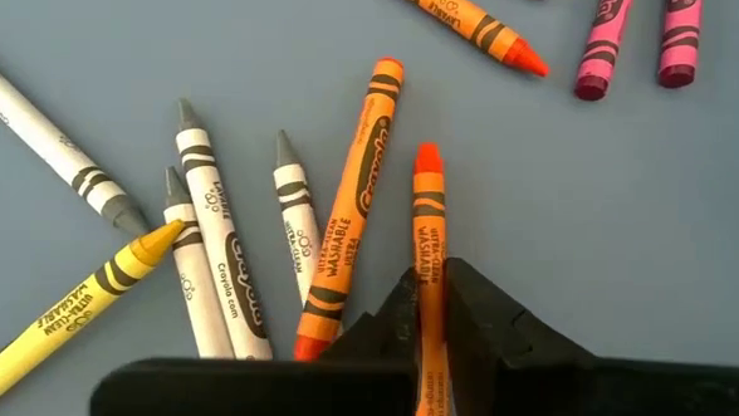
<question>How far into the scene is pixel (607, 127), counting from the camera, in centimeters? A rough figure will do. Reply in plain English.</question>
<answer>Looking through the camera, pixel (607, 127) is about 11 centimeters away.</answer>
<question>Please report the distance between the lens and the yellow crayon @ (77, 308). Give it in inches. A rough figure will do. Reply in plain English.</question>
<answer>The yellow crayon @ (77, 308) lies at roughly 4 inches from the camera.</answer>
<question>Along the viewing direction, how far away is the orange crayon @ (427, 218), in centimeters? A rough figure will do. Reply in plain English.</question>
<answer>The depth of the orange crayon @ (427, 218) is 10 centimeters.</answer>
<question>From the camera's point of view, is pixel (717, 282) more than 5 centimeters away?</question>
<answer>yes</answer>
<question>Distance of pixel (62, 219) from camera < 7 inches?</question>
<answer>yes</answer>
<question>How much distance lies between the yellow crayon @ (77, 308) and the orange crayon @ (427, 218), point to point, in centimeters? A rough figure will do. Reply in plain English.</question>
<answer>In the real scene, the yellow crayon @ (77, 308) and the orange crayon @ (427, 218) are separated by 9 centimeters, point to point.</answer>
